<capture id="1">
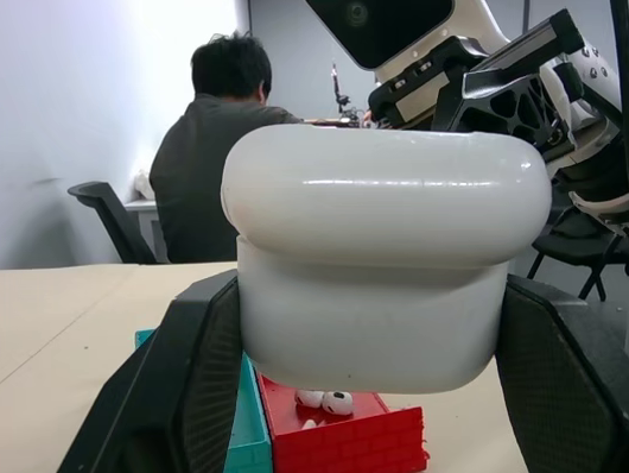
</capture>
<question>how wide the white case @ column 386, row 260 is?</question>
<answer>about 50 mm</answer>
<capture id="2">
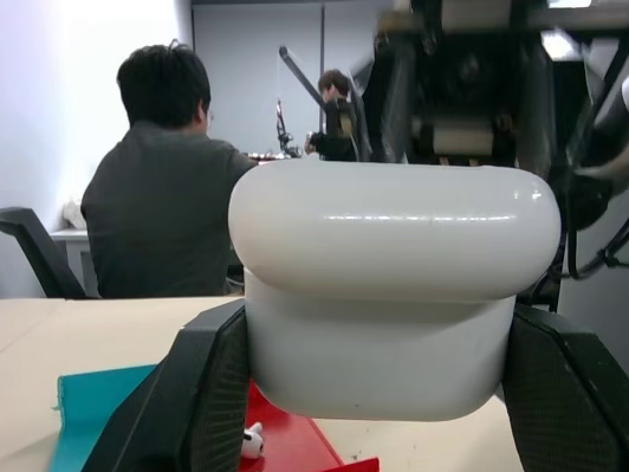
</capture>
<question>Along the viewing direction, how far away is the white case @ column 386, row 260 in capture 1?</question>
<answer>about 80 mm</answer>
